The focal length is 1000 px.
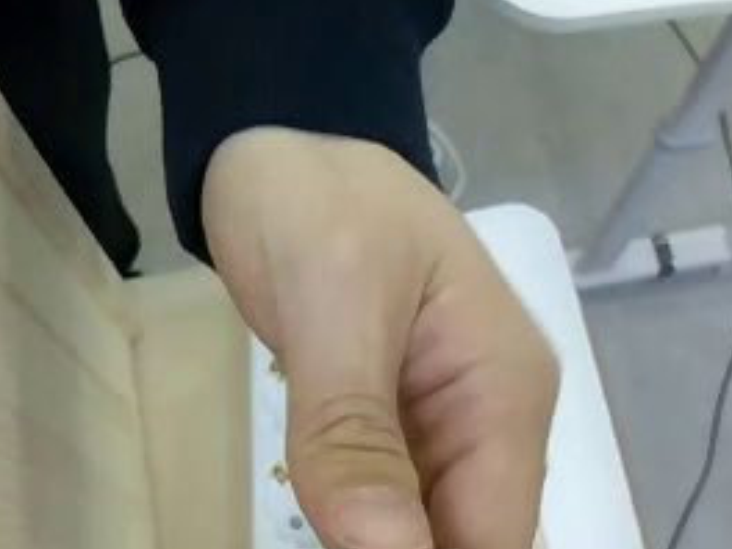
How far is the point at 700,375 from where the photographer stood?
1418mm

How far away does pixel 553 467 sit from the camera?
0.415m

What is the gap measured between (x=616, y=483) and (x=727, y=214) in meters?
1.200

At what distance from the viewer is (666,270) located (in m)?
1.463

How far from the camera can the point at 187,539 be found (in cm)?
40.2

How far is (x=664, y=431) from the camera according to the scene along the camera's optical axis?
1393mm

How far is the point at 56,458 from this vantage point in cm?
27.0

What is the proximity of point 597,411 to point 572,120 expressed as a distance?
1.226 meters

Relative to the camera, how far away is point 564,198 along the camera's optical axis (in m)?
1.540

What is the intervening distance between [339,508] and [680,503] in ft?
4.285

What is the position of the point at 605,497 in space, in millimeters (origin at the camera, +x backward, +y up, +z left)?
(-409, -93, -102)

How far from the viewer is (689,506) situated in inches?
53.33

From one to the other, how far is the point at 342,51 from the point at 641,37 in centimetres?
153.1

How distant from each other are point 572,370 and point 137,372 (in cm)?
18.9

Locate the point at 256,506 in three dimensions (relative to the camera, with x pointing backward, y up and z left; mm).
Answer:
(-375, -88, 42)

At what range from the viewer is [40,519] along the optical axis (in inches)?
9.44

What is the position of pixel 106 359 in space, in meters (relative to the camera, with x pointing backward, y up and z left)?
(-0.371, -0.031, 0.098)
